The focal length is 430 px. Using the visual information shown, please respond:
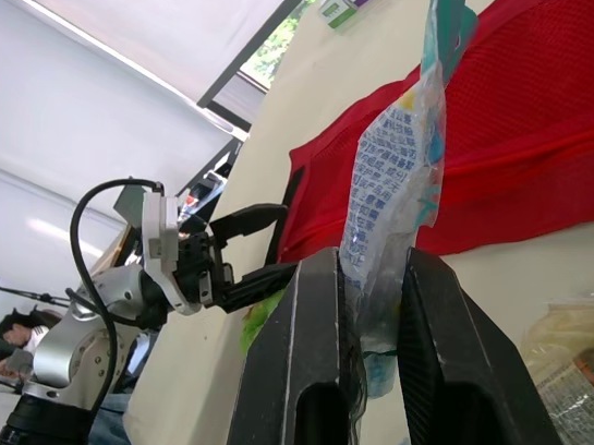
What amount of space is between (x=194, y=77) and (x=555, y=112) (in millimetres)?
1236

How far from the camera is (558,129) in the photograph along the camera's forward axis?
0.200 meters

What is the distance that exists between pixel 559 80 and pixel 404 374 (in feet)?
0.690

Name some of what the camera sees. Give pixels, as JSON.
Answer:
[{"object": "clear printed plastic packet", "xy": [397, 161]}]

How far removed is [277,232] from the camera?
452 millimetres

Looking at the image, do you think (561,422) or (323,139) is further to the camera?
(323,139)

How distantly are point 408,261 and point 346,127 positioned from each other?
1.108 ft

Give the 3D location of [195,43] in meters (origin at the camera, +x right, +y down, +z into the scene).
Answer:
(-0.267, -0.474, 1.156)

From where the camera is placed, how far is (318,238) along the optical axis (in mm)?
340

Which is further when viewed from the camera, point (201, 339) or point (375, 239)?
point (201, 339)

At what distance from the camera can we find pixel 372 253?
0.073 meters

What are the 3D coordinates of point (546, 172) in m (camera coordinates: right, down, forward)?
(0.119, -0.024, 0.198)

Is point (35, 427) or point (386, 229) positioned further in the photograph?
point (35, 427)

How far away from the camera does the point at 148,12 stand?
1132 mm

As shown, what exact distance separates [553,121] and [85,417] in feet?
1.278

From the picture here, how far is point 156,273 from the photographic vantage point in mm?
317

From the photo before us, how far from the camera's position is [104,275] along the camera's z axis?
1.268 feet

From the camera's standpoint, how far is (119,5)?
45.64 inches
